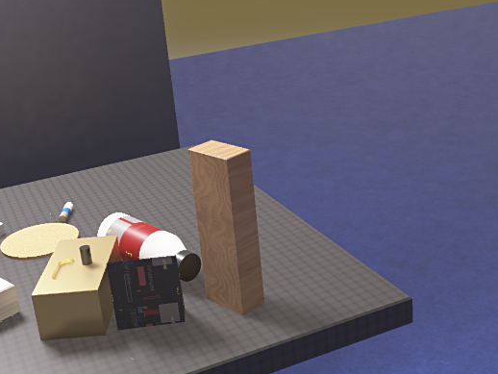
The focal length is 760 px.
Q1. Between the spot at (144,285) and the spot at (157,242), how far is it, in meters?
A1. 0.087

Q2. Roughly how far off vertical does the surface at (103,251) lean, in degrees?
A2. 90

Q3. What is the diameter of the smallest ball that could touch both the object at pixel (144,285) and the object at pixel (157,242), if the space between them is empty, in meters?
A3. 0.036

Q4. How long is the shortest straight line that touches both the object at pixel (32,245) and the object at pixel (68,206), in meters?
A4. 0.008

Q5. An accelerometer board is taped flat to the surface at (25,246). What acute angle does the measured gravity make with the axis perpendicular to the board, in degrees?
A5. 0

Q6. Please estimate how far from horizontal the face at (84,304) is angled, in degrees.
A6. 90

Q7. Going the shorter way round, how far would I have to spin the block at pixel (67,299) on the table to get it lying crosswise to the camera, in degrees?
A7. 90

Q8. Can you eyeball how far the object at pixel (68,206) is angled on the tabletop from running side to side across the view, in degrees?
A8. 88

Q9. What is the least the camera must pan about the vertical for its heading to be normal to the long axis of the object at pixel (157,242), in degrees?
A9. 47

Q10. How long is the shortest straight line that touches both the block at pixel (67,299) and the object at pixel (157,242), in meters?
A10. 0.005

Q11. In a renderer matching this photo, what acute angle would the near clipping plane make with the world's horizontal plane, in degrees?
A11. 68

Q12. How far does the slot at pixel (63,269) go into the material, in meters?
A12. 0.004

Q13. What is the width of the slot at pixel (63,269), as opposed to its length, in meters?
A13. 0.016

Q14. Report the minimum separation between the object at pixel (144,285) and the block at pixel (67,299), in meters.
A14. 0.009

